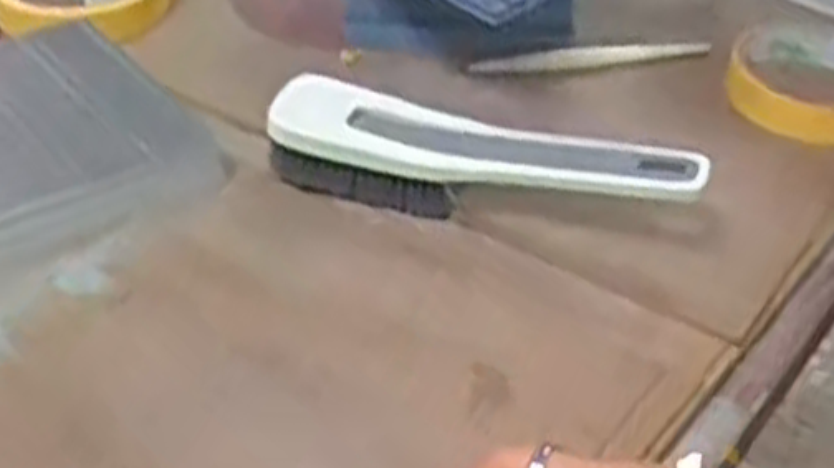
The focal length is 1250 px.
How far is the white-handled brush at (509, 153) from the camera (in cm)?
57.0
